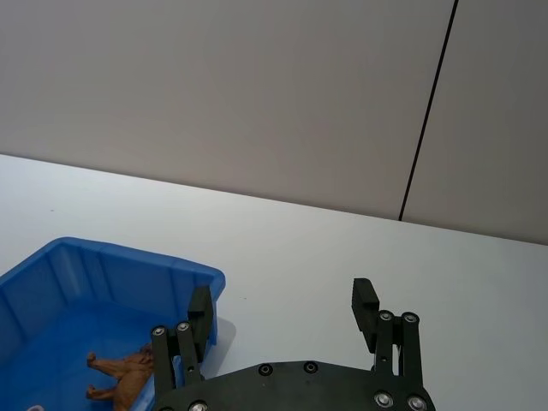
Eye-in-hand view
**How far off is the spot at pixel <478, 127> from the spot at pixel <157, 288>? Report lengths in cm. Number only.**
41.7

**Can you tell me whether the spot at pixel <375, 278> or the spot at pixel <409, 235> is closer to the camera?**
spot at pixel <375, 278>

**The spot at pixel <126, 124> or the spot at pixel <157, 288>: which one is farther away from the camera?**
spot at pixel <126, 124>

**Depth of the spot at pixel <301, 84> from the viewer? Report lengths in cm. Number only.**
45.1

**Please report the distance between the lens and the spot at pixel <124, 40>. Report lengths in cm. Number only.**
47.6

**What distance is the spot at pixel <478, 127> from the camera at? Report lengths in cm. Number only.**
41.7

